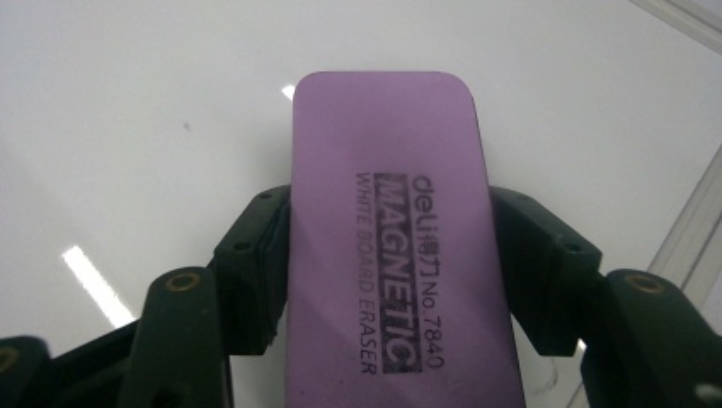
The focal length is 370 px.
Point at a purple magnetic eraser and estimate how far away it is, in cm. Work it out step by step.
Pixel: (402, 340)
Endpoints: (292, 240), (494, 240)
Apparent size = 494 - 292 = 202 px
Physical size: about 4.8 cm
Depth = focal length * physical size / apparent size = 370 * 4.8 / 202 = 8.8 cm
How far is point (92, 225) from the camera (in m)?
0.114
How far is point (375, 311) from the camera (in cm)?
8.2
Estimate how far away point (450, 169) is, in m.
0.093
